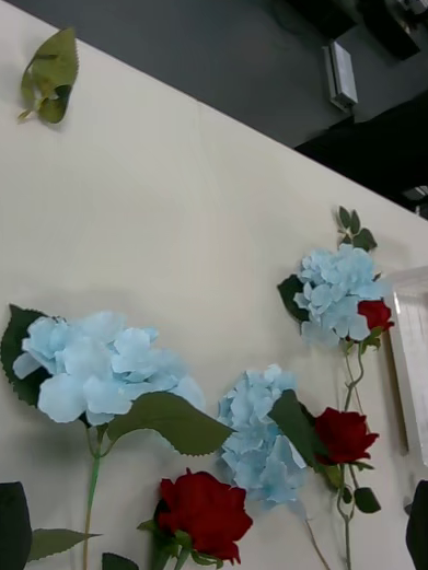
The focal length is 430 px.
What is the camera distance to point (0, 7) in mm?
407

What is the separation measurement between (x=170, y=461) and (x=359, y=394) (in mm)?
393

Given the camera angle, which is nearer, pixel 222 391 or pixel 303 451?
pixel 303 451

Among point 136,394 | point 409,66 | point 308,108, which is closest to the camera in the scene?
point 136,394

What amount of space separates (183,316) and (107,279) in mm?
99

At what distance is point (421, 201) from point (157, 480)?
2.507 metres

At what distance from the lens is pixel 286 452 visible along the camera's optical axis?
42.0cm

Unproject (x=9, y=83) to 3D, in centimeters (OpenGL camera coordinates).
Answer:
(-19.1, 18.8, -39.8)

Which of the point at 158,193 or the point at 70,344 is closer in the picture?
the point at 70,344

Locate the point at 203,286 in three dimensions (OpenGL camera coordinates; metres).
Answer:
(-0.013, -0.001, -0.513)

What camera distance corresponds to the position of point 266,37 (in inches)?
87.36

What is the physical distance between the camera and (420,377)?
0.857 m

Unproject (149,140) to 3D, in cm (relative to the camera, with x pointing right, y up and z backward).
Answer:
(-7.6, 17.0, -50.3)

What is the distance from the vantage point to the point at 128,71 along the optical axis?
19.76 inches

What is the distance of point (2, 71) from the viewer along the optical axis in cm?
39.5

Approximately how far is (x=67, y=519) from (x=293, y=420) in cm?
23.1

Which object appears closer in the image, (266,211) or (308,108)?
(266,211)

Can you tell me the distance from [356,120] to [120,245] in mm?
2338

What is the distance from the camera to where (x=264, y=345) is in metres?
0.567

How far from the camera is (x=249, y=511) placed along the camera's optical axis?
489 millimetres

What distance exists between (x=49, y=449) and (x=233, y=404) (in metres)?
0.193

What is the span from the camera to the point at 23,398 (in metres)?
0.327

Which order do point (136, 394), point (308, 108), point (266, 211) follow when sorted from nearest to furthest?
point (136, 394) < point (266, 211) < point (308, 108)
